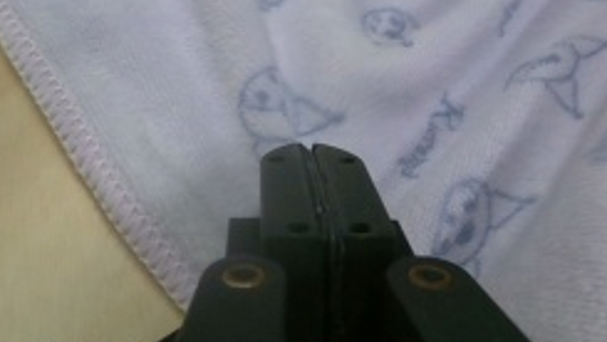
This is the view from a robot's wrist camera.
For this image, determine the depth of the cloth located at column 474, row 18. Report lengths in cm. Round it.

Estimated at 17 cm.

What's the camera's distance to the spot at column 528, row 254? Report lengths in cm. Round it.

It's about 14 cm away.

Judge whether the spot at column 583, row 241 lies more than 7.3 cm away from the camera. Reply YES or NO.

YES.

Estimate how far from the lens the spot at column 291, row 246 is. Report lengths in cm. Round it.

Approximately 8 cm.

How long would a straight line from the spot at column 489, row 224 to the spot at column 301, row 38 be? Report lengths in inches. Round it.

roughly 3 in

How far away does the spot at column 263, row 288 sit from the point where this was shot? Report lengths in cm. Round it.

Somewhere near 7 cm.

